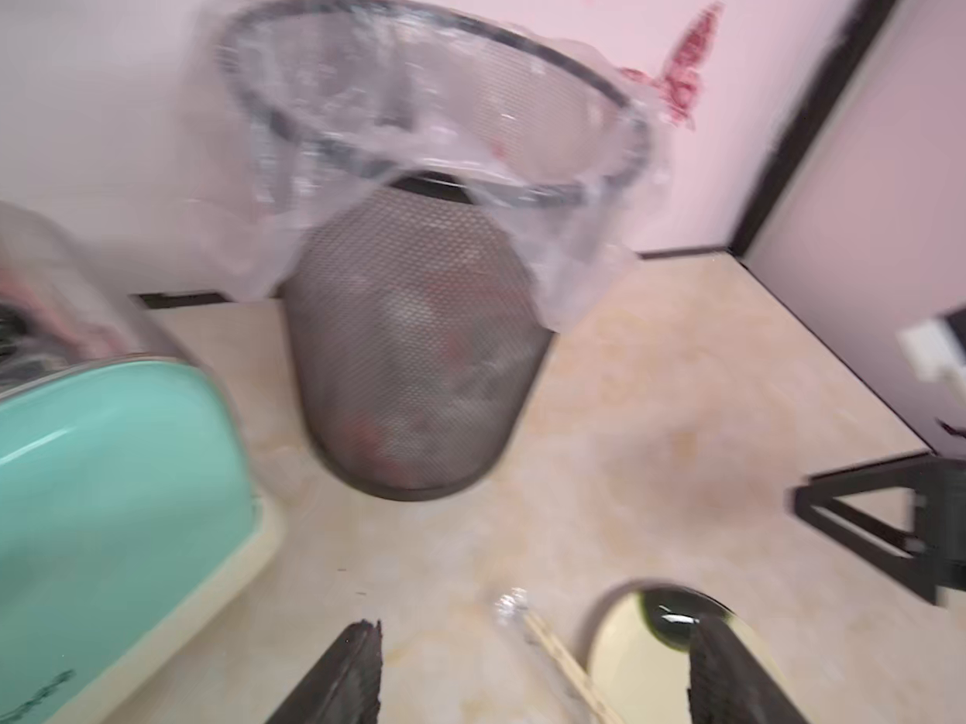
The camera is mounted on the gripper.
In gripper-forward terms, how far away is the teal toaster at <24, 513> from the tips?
8.4 cm along the approach axis.

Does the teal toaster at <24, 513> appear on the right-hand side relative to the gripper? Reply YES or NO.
NO.

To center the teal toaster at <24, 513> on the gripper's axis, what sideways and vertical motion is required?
Go 18.5 cm left and 4.6 cm down.

